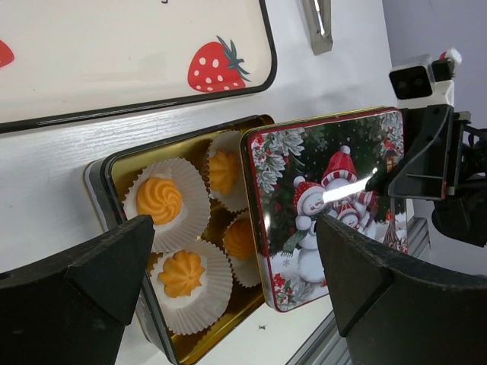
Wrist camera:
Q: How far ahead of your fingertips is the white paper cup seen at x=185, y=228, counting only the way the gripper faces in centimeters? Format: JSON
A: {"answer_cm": 5.5}
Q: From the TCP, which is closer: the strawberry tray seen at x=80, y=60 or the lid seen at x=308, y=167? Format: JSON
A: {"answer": "lid"}
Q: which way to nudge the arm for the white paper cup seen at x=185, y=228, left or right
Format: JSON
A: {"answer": "left"}
